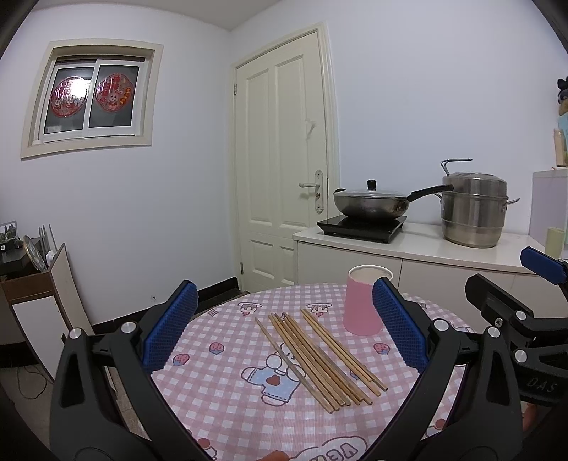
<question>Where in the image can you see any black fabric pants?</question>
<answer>I don't see any black fabric pants in this image.</answer>
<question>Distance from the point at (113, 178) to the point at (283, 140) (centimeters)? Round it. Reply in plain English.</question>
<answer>~117 centimetres</answer>
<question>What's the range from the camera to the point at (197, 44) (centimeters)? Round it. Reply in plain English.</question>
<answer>Roughly 133 centimetres.</answer>
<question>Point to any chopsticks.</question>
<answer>(320, 355)</answer>
